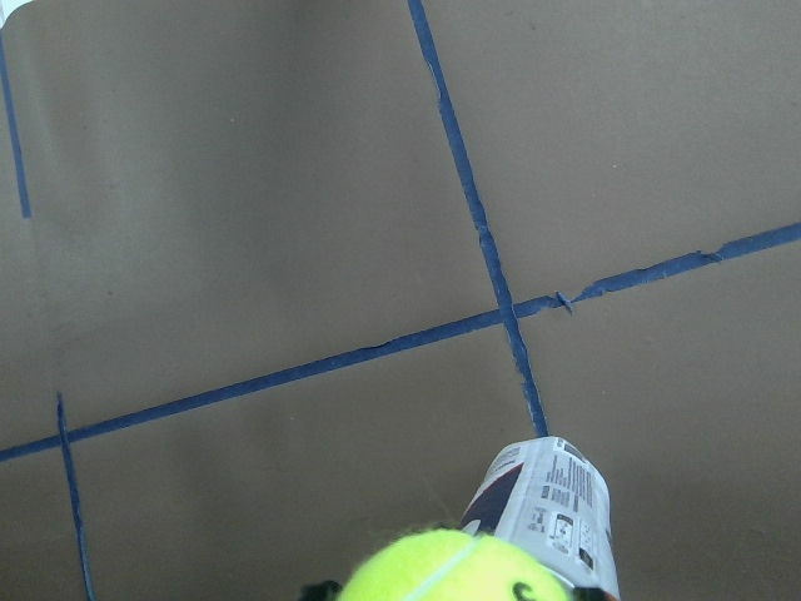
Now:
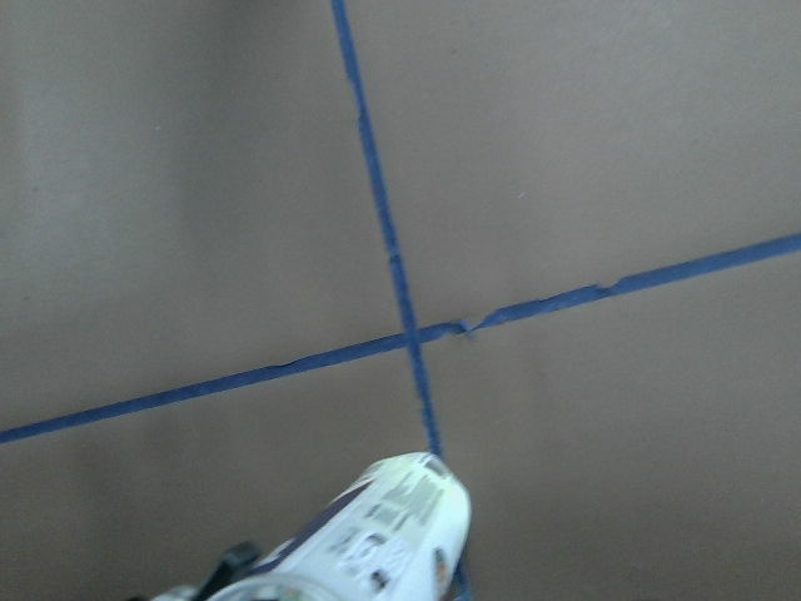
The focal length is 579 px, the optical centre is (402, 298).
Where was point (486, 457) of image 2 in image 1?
[592, 428]
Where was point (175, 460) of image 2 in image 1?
[272, 445]
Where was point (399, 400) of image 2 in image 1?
[499, 375]
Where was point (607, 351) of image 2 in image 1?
[714, 316]
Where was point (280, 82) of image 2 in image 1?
[358, 65]
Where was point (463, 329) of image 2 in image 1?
[562, 302]
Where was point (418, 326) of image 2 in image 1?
[514, 301]
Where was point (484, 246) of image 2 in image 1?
[580, 217]
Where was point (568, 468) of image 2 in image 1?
[679, 436]
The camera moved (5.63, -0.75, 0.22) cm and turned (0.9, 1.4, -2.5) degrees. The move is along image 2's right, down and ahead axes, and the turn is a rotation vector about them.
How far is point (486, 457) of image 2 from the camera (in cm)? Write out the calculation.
Match in image 1: (592, 428)
Lens distortion: small
With the camera's turn undone = (592, 428) rotated by (-0.9, -1.4, 2.5) degrees = (571, 444)
Shift in x = 571 - 486 = 85 px
Pixels from centre = 571 - 402 = 169 px
Depth = (focal length * move right - pixels from centre * move ahead) / shift = (579 * 5.63 - 169 * 0.22) / 85 = (3259.77 - 37.18) / 85 = 3222.59 / 85 = 37.9 cm
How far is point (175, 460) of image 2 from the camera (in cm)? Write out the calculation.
Match in image 1: (272, 445)
Lens distortion: small
With the camera's turn undone = (272, 445) rotated by (-0.9, -1.4, 2.5) degrees = (250, 449)
Shift in x = 250 - 175 = 75 px
Pixels from centre = 250 - 402 = -152 px
Depth = (focal length * move right - pixels from centre * move ahead) / shift = (579 * 5.63 - (-152) * 0.22) / 75 = (3259.77 - (-33.44)) / 75 = 3293.21 / 75 = 43.9 cm
